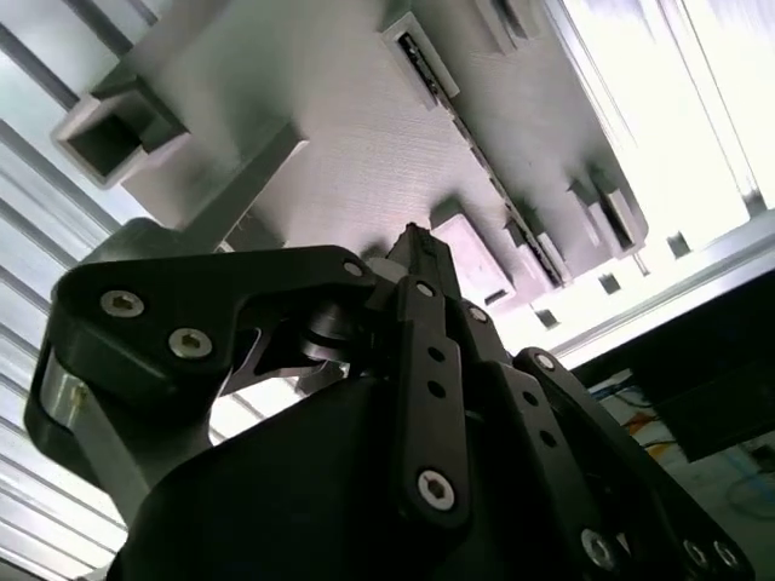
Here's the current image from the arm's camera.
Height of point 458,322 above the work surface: 12.6 centimetres
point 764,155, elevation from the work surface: 0.0 centimetres
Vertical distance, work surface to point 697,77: 0.0 centimetres
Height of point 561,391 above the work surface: 14.4 centimetres
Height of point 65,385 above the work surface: 17.3 centimetres
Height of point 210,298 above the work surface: 15.6 centimetres
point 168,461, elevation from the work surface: 18.3 centimetres
